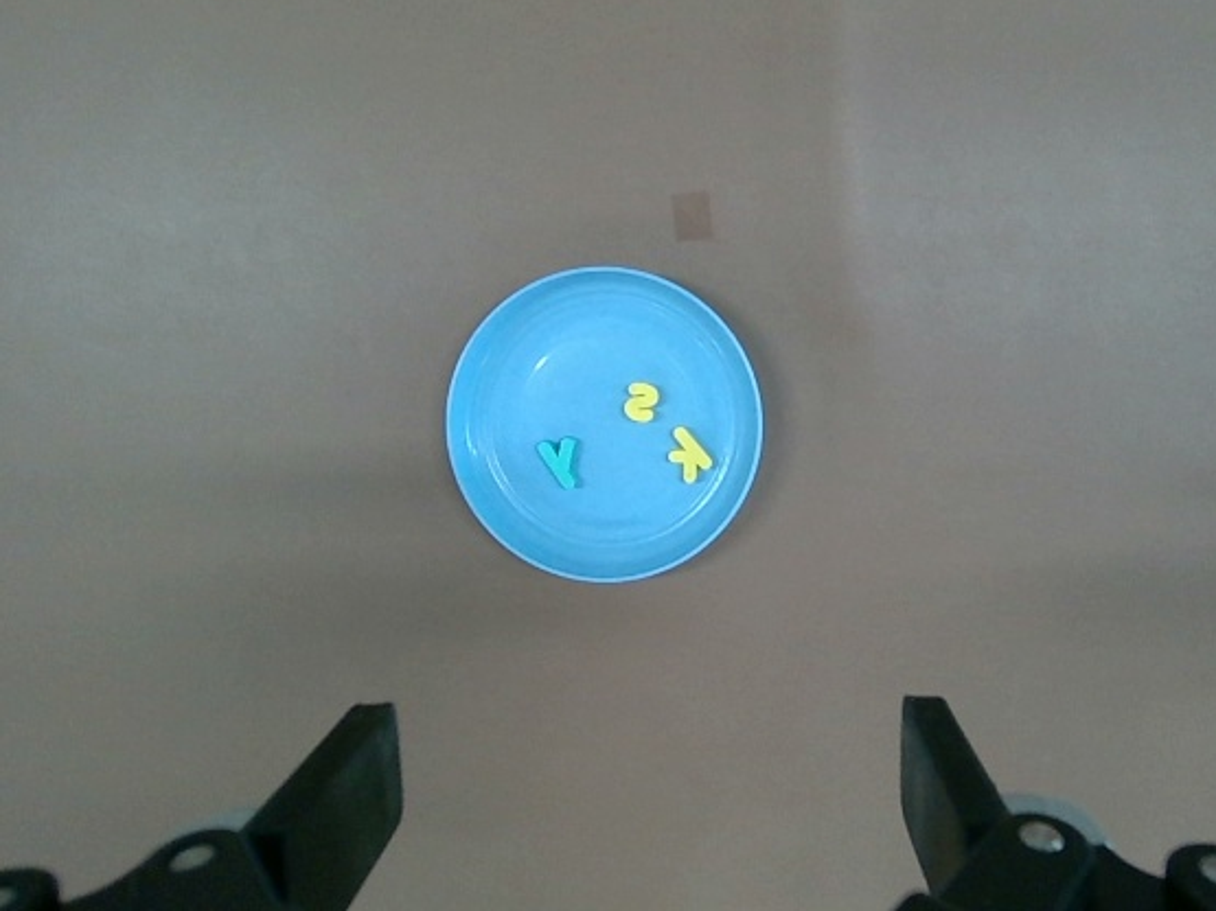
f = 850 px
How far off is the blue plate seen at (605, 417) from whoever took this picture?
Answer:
54.8 cm
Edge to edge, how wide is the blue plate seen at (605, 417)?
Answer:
19.6 cm
